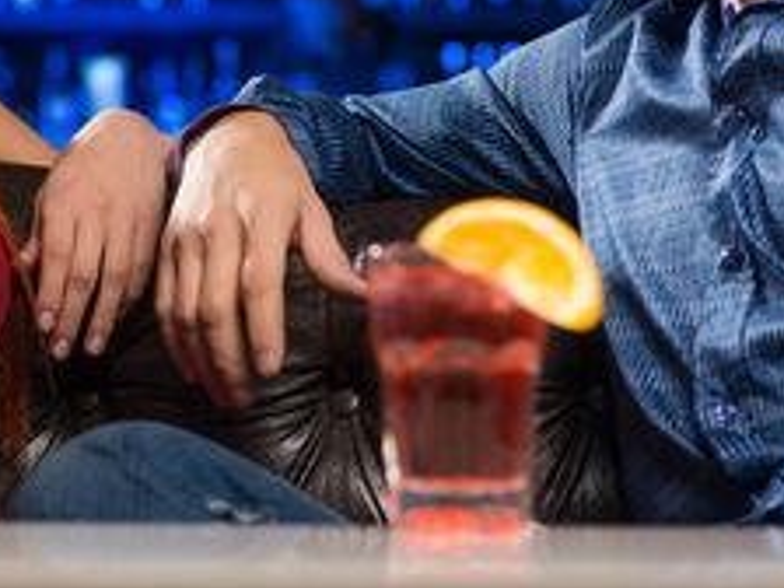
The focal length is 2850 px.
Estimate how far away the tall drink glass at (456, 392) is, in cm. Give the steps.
Edge pixels: (415, 246), (424, 538)
Physical span ≈ 16.4 cm
Span in the image = √((424 - 415)² + (538 - 246)²) = 292 px
Distance = focal length × physical span / span in the image = 2850 × 16.4 / 292 = 160.1 cm
